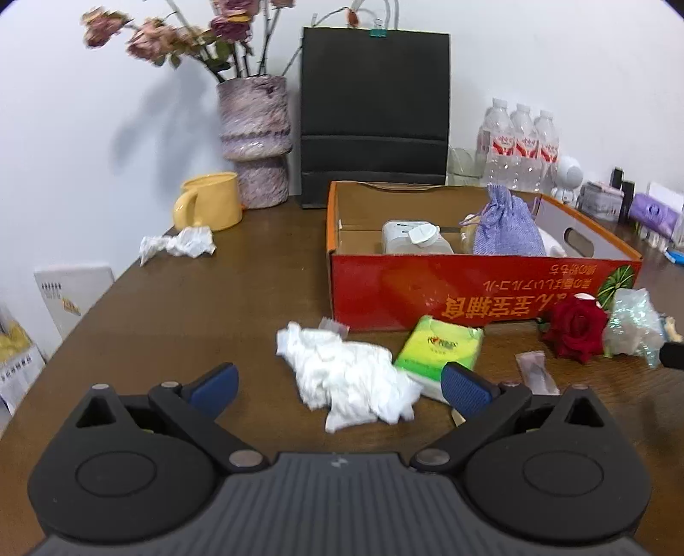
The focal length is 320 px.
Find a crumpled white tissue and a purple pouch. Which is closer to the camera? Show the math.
Crumpled white tissue: at (351, 377), depth ≈ 18.0 cm
Purple pouch: at (507, 229), depth ≈ 30.2 cm
Depths: 18.0 < 30.2
Closer: crumpled white tissue
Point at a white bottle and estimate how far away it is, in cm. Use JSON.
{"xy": [413, 238], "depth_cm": 30.7}
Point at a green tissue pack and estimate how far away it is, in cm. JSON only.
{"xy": [438, 349], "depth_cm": 20.6}
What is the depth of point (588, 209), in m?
0.618
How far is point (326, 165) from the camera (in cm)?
51.1
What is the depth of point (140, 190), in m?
0.629
